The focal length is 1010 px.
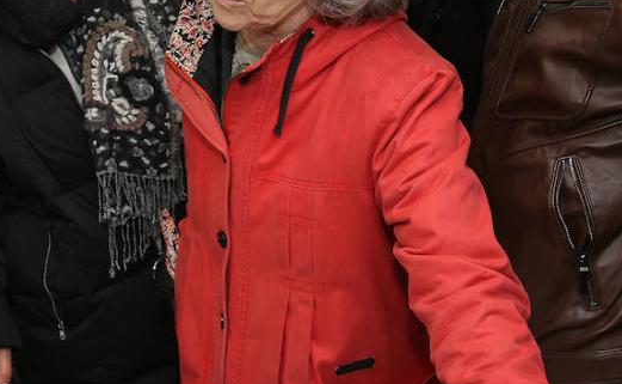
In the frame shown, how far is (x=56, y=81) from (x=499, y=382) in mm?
1012

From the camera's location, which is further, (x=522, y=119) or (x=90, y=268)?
(x=90, y=268)

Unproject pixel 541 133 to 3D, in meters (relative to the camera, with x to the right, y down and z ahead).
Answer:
(0.31, -0.08, 1.44)

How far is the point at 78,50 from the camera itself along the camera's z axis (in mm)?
1784

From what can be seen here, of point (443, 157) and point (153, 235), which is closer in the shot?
point (443, 157)

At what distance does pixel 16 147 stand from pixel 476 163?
79 cm

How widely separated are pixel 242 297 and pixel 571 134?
0.49 meters

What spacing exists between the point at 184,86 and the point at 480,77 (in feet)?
3.07

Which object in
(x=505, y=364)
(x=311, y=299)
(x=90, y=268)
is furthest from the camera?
(x=90, y=268)

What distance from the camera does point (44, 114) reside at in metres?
1.75

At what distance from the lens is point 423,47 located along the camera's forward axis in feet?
4.53

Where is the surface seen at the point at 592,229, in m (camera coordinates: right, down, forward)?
(0.36, 0.04, 1.37)

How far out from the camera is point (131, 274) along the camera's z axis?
182cm

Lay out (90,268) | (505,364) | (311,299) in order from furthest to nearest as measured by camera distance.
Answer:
1. (90,268)
2. (311,299)
3. (505,364)

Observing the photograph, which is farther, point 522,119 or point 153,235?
point 153,235

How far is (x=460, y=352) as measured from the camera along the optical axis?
3.72 feet

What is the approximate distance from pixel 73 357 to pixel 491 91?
0.86 m

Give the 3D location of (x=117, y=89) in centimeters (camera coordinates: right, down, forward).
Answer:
(-34, -18, 175)

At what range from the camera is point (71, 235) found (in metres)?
1.76

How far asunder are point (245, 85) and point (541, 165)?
41cm

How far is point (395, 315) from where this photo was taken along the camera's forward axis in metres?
1.40

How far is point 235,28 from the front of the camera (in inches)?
53.3

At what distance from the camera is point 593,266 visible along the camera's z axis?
55.0 inches
